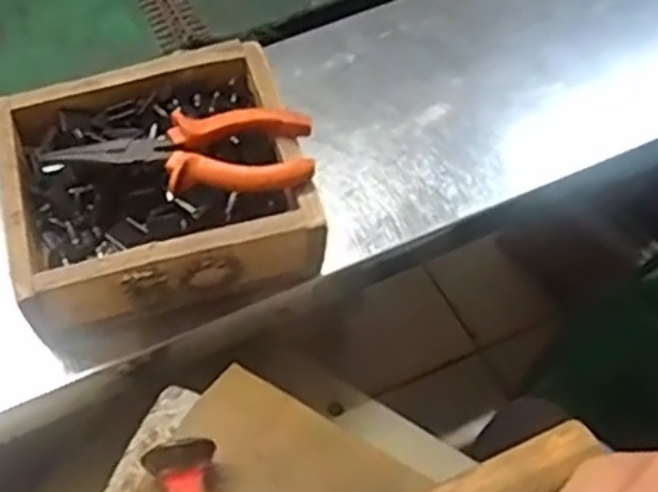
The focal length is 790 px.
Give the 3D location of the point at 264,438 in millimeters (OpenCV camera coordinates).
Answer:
(-33, 96, 406)

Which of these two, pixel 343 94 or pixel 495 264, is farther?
pixel 495 264

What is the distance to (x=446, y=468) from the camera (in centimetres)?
55.6

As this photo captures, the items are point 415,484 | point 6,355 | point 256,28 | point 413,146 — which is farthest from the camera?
point 256,28

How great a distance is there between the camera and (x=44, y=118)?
1.599 feet

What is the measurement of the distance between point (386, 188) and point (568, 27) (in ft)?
0.685

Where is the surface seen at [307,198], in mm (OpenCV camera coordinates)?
(-13, -28, 459)

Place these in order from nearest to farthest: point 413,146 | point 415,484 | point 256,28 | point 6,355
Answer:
point 415,484 → point 6,355 → point 413,146 → point 256,28

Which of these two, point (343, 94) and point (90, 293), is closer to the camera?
point (90, 293)

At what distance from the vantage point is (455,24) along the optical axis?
621 millimetres

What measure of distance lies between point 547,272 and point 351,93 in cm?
89.5

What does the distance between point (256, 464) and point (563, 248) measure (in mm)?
1007

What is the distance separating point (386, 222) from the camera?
53.3cm

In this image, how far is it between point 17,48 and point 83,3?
6.8 cm

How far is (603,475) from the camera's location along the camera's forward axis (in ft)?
0.781

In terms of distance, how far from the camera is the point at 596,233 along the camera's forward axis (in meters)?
1.220

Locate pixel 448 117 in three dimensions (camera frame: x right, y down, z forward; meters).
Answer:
(0.082, -0.091, 0.573)

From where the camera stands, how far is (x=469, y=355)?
139.1 cm

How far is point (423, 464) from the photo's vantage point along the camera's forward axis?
55.9 cm

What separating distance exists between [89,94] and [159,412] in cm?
21.2

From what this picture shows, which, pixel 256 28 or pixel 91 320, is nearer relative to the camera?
pixel 91 320

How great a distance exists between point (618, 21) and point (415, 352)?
33.54 inches

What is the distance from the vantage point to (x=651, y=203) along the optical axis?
3.871 ft
